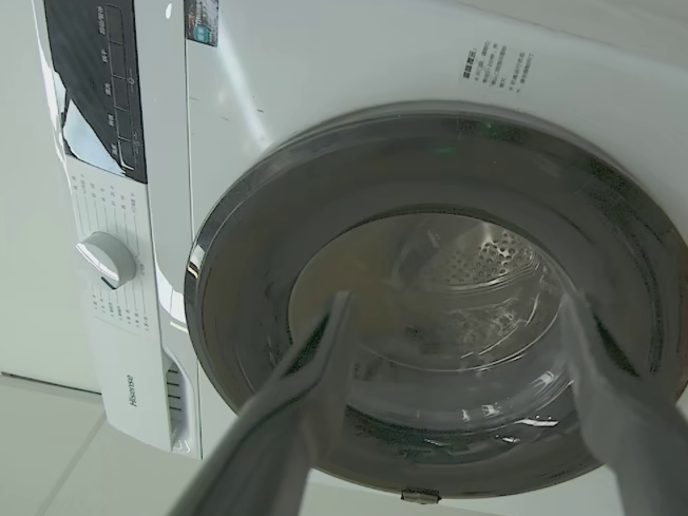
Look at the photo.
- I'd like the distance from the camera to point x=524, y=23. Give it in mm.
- Close to 356 millimeters.
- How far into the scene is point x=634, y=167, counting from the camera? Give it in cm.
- Close to 39.0 centimeters.
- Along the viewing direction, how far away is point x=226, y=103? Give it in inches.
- The camera is 17.3 inches from point x=226, y=103.
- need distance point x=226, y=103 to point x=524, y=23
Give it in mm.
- My estimate is 234 millimeters.
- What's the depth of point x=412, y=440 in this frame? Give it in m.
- 0.626 meters.
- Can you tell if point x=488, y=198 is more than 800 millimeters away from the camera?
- no
